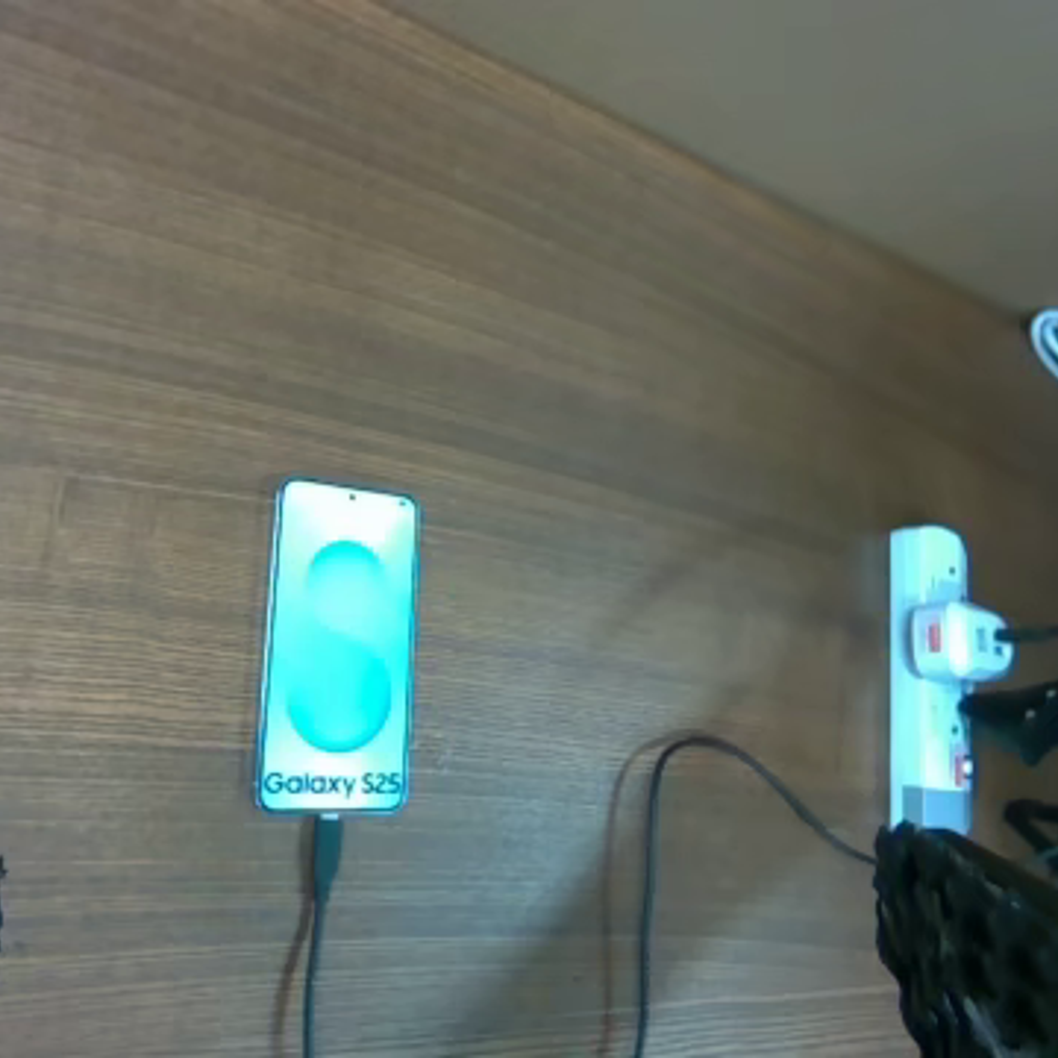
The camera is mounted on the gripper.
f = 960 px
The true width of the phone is 0.07 m.
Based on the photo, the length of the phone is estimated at 0.14 m.
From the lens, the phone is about 0.43 m away.
